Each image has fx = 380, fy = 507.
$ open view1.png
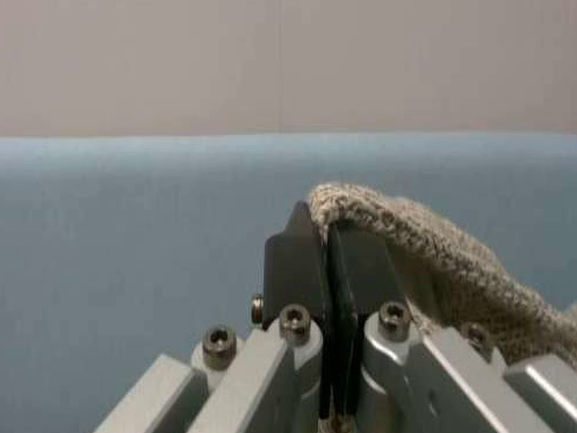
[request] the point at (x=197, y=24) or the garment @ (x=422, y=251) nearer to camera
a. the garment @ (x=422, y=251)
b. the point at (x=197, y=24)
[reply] a
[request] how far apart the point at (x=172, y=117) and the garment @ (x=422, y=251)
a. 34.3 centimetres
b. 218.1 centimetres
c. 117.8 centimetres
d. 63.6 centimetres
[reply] d
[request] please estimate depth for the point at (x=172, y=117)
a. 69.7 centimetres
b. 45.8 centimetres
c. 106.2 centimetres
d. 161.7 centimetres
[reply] a
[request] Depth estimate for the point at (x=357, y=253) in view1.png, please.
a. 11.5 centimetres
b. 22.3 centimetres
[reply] a
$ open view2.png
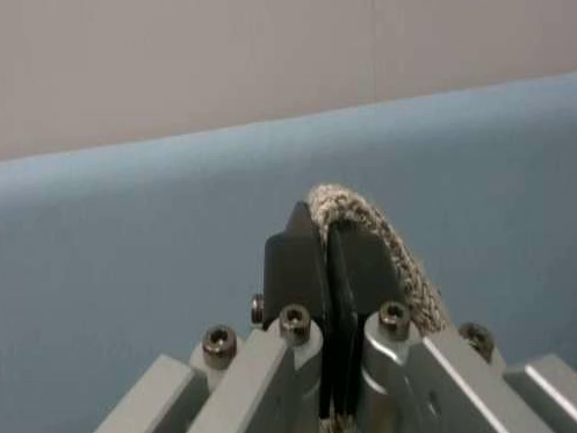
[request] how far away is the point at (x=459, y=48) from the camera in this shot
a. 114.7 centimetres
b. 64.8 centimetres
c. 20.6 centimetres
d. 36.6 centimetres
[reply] b
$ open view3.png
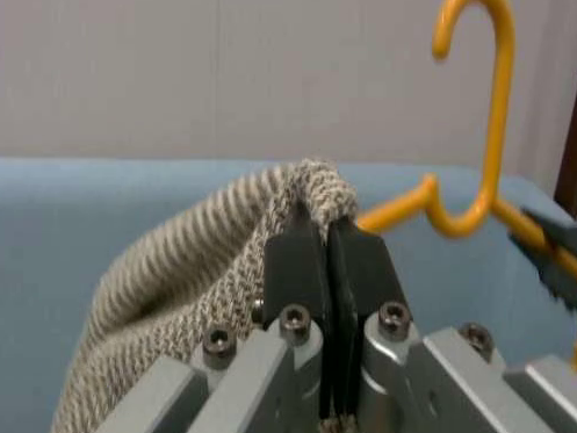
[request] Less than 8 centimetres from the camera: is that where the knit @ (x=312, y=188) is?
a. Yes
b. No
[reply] b
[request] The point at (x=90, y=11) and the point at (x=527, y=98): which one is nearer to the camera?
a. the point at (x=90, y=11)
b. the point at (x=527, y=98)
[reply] a
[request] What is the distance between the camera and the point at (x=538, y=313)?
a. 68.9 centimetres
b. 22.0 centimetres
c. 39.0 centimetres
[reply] a
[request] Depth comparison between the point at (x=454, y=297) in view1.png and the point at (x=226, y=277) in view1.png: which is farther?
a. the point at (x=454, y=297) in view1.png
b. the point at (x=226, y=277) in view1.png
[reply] b
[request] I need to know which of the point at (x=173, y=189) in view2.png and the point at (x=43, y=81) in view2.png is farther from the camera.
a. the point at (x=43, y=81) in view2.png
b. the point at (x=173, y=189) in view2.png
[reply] a
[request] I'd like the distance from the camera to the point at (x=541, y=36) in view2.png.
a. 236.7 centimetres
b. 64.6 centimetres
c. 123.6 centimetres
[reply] b
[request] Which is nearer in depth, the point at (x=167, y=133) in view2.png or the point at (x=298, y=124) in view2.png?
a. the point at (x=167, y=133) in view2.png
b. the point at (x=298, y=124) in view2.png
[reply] b
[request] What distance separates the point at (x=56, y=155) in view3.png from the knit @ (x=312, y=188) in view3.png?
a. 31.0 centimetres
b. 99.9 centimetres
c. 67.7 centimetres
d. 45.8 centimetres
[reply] c
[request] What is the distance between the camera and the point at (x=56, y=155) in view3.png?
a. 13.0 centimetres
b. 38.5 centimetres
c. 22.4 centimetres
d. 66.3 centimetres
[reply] d
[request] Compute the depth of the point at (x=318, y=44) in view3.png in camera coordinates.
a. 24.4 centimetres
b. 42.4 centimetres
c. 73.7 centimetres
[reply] c
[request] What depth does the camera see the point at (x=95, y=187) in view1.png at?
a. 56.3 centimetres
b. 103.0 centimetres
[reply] a
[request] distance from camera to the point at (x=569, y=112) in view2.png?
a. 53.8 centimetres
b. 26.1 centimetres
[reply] a
